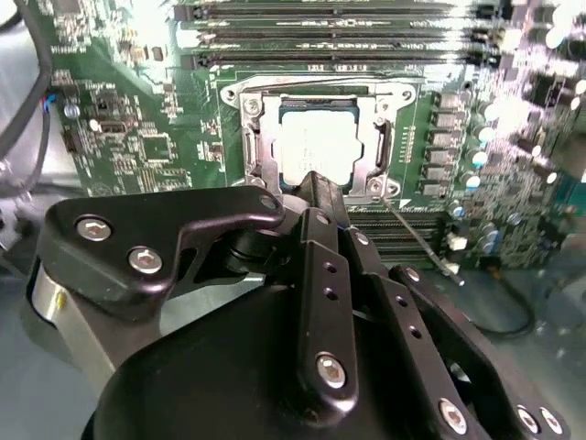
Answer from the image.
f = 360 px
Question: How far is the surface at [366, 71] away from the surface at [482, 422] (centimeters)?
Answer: 16

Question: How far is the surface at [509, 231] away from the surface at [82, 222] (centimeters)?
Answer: 25

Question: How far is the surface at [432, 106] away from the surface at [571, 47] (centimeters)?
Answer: 7

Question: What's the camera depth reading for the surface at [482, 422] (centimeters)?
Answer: 8

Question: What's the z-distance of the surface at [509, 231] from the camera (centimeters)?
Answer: 24

